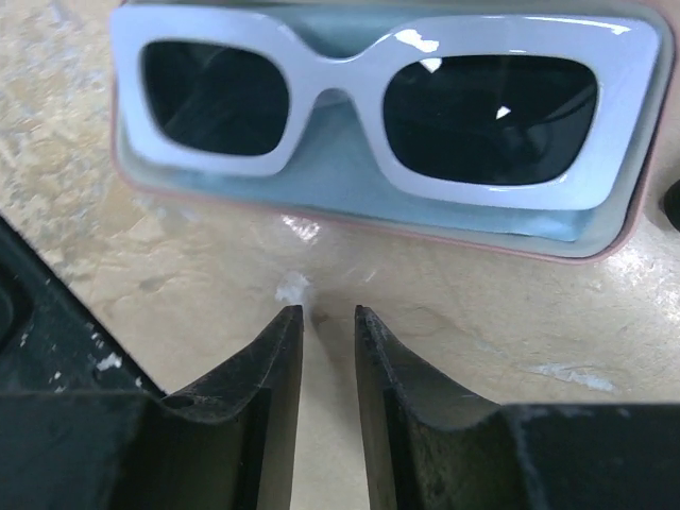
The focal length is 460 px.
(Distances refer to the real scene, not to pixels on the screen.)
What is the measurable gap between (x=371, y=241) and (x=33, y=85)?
145 mm

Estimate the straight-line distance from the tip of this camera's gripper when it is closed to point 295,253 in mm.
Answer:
33

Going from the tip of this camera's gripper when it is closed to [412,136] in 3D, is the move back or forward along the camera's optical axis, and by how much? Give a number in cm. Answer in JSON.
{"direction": "back", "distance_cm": 3.5}

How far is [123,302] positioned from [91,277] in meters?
0.017

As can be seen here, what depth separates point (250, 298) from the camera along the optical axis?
0.547 ft

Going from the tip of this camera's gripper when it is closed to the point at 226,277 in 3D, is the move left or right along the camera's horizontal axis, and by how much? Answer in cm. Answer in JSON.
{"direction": "left", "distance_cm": 3.6}

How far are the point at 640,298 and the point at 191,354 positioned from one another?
0.503 feet

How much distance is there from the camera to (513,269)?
14.5 centimetres

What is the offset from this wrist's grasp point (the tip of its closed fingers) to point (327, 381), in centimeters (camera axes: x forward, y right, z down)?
(1.6, 0.1, 1.7)

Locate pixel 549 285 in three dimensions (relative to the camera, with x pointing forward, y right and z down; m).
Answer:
(0.143, 0.065, 0.009)

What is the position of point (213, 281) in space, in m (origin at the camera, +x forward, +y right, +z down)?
(0.169, -0.047, 0.010)

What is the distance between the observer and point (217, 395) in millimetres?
76

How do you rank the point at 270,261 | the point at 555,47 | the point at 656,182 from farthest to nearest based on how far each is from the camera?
the point at 270,261 → the point at 656,182 → the point at 555,47

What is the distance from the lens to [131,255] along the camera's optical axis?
0.576ft

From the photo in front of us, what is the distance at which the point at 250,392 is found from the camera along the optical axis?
7.9cm

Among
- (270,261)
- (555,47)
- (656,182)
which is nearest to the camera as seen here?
(555,47)

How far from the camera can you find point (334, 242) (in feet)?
0.514

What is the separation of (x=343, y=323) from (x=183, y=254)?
2.56 inches

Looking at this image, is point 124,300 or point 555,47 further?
point 124,300

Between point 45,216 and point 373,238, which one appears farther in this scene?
point 45,216

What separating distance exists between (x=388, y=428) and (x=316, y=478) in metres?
0.119

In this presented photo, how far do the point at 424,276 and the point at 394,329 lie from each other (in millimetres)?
21

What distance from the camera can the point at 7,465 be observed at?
0.098 feet

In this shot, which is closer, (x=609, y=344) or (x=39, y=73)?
(x=609, y=344)

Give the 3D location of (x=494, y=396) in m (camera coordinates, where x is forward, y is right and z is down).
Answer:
(0.151, 0.051, 0.047)

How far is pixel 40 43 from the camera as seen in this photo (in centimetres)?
17.2

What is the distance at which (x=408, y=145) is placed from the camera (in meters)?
0.114
